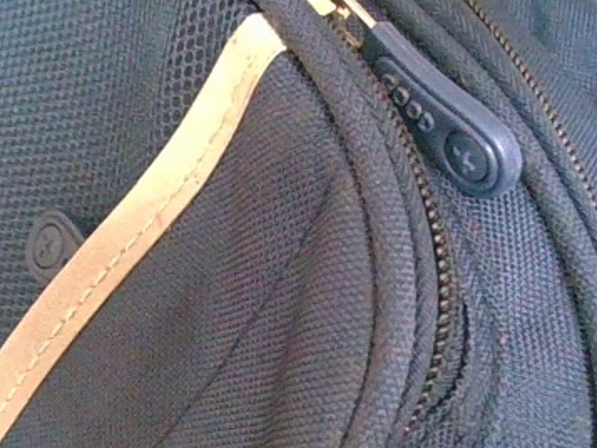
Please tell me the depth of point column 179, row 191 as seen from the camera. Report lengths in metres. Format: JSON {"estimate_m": 0.111}
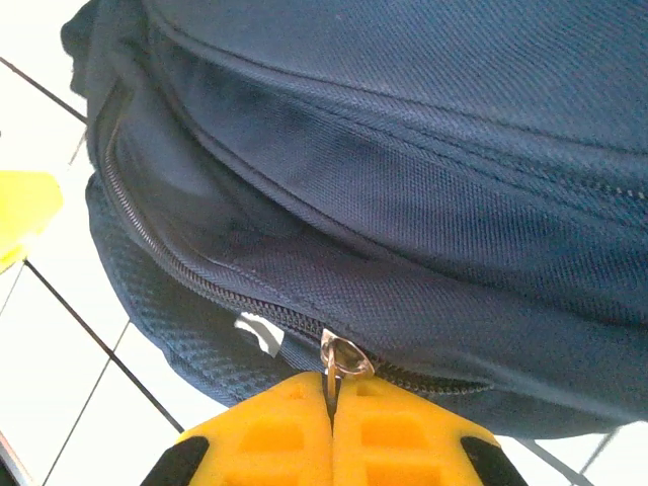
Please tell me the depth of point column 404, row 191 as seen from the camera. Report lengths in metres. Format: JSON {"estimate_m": 0.096}
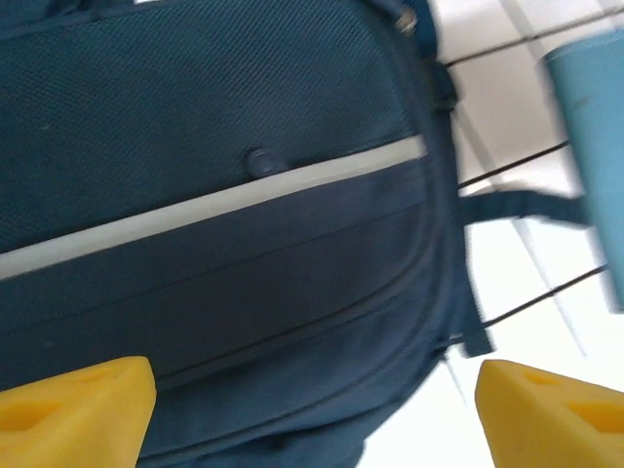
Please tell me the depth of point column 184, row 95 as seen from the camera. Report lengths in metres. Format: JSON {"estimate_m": 0.165}
